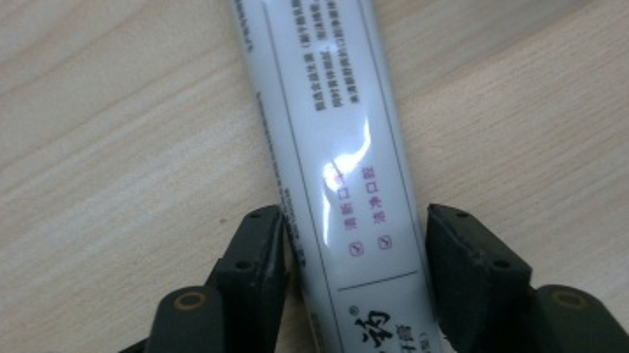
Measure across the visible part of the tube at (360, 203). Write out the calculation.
Real size ≈ 2.8 cm
Opposite edges: (289, 220), (412, 191)
Size in the image = √((412 − 289)² + (220 − 191)²) = 126 px
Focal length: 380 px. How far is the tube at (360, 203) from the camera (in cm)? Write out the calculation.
Depth = focal length × real size ÷ size in the image = 380 × 2.8 ÷ 126 = 8.4 cm
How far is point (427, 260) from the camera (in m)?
0.088
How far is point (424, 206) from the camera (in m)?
0.112
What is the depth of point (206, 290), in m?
0.068
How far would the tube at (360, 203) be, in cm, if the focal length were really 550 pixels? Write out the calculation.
Depth = focal length × real size ÷ size in the image = 550 × 2.8 ÷ 126 = 12.2 cm
